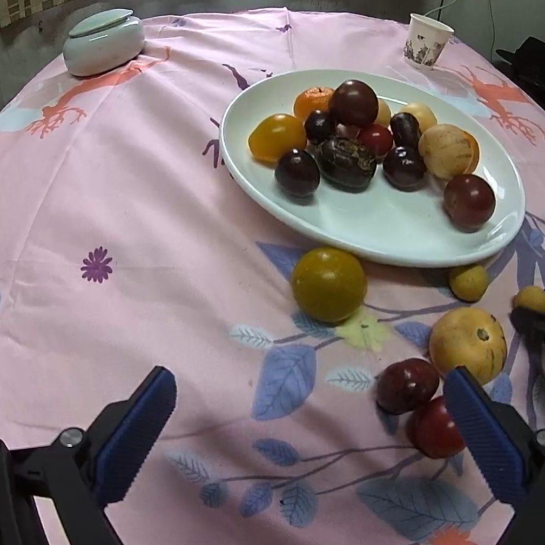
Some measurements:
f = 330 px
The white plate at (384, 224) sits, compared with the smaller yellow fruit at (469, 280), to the left in the photo.
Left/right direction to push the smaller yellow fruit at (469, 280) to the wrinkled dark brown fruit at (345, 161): left.
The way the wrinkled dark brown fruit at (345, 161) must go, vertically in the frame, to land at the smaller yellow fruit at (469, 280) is down.
